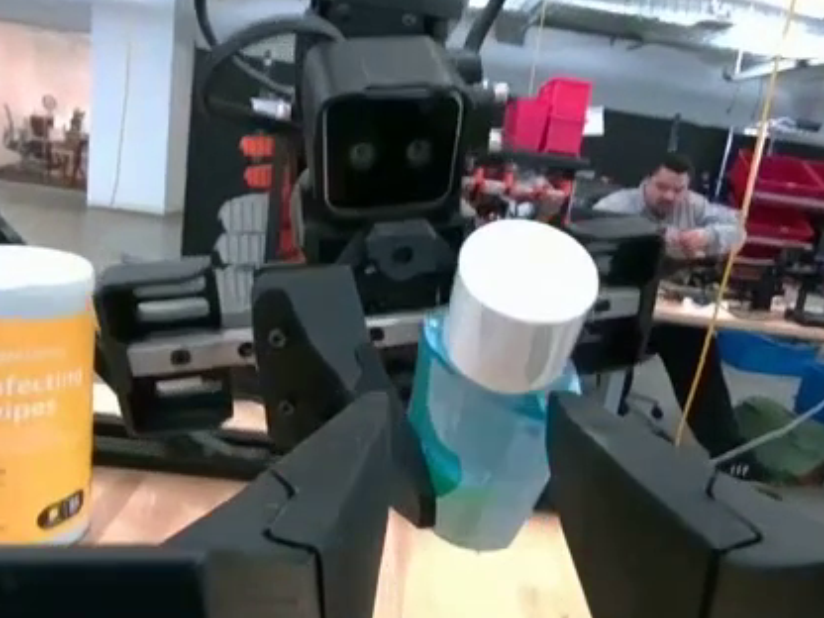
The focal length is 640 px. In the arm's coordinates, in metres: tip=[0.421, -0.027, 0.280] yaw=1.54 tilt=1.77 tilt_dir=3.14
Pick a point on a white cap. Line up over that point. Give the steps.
White cap: pixel (527, 280)
Going straight down, the gripper lands at: (467, 414)
Gap right in the picture ≈ 0.006 m
Gap up in the picture ≈ -0.003 m
Picture right, in the arm's axes = (cos(yaw), sin(yaw)) = (cos(1.54), sin(1.54)) = (0.031, 1.000)
Picture up, in the arm's axes = (-sin(yaw), cos(yaw)) = (-1.000, 0.031)
Move = gap right × picture right + gap up × picture up = 0.006 × (0.031, 1.000) + (-0.003) × (-1.000, 0.031) = (0.003, 0.006) m
Goal = tip + move = (0.421, -0.027) + (0.003, 0.006) = (0.424, -0.021) m
Distance to move = √(0.003² + 0.006²) = 0.007 m
Lined up to begin with (within 0.02 m)? 0.007 < 0.02, so yes
